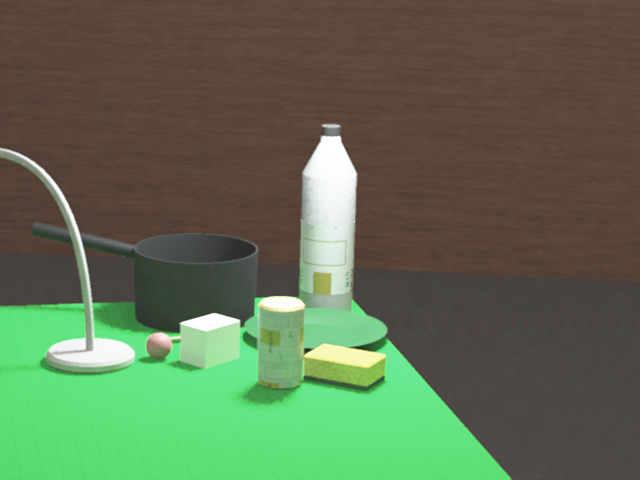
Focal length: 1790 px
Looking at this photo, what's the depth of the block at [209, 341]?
2.6 m
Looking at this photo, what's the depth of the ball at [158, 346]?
2.7 m
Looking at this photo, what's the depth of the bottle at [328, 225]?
2.9 m
